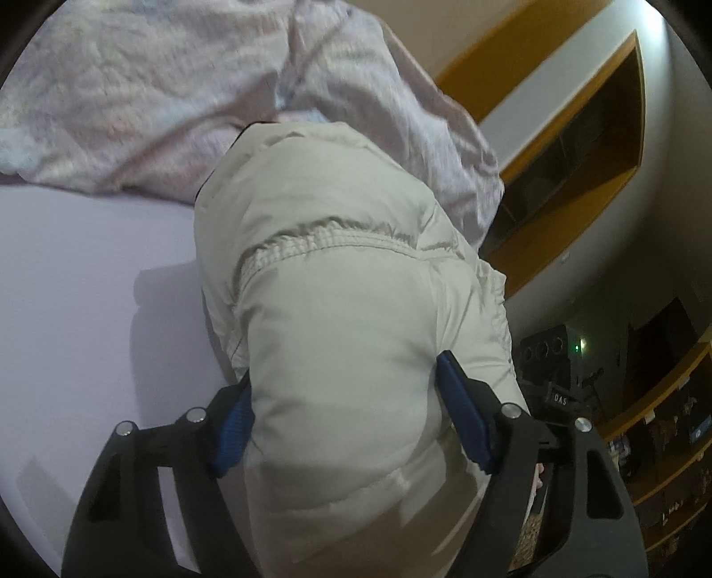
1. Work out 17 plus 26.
43
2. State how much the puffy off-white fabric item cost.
The photo can't show what it cost, so I can't tell.
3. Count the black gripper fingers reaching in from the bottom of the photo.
Two
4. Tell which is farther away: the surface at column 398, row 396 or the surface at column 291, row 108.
the surface at column 291, row 108
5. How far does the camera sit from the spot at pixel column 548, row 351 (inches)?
9.2 inches
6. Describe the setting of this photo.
It looks like an indoor room with wooden-edged shelving on the right.
